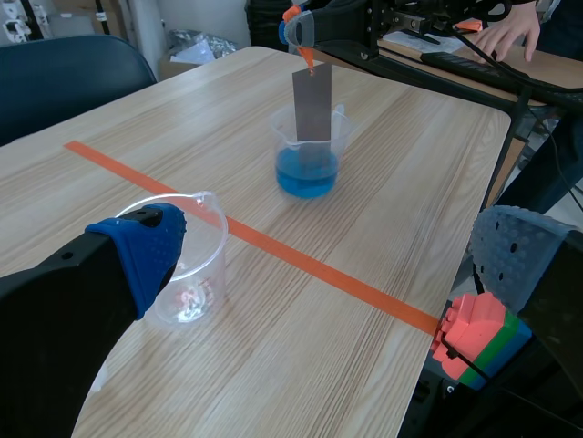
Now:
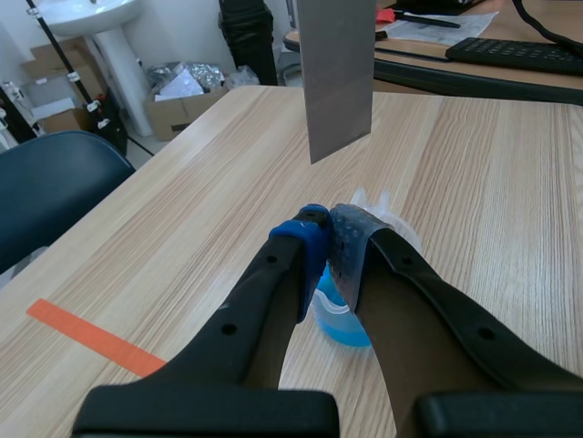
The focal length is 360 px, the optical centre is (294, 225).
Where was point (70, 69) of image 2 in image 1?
[100, 9]
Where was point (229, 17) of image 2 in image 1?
[255, 3]
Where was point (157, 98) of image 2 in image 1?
[172, 58]
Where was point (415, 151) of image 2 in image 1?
[376, 112]
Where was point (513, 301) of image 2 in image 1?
[408, 197]
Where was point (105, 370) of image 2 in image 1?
[122, 183]
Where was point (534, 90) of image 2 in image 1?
[473, 93]
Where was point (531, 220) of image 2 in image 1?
[438, 162]
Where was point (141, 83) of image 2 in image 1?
[160, 42]
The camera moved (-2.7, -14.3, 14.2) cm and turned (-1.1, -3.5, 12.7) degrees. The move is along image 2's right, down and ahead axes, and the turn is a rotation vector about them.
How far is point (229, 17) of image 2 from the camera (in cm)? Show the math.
Same point in image 1: (255, 3)
Lens distortion: small
Without the rotation = (255, 3) rotated by (1.1, 3.5, -12.7) degrees = (228, 7)
Shift in y = 7 - 17 = -10 px
Pixels from centre = 7 - 225 = -218 px
Depth = (focal length × move down - pixels from centre × move ahead) / shift = (360 × (-14.3) - (-218) × 14.2) / (-10) = (-5148 - (-3095.6)) / (-10) = -2052.4 / (-10) = 205.2 cm
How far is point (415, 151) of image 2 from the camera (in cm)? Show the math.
Same point in image 1: (376, 112)
Lens distortion: small
Without the rotation = (376, 112) rotated by (1.1, 3.5, -12.7) degrees = (372, 85)
Shift in y = 85 - 151 = -66 px
Pixels from centre = 85 - 225 = -140 px
Depth = (focal length × move down - pixels from centre × move ahead) / shift = (360 × (-14.3) - (-140) × 14.2) / (-66) = (-5148 - (-1988)) / (-66) = -3160 / (-66) = 47.9 cm
